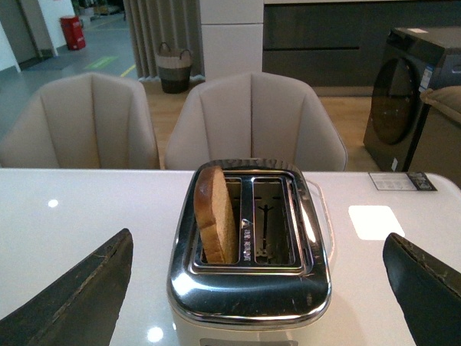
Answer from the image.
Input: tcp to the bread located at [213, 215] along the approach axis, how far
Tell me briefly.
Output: Around 6.1 inches to go.
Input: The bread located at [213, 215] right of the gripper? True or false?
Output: false
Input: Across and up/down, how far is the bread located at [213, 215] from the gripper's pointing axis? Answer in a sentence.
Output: It's 1.0 inches left and 4.4 inches down in the gripper's frame.
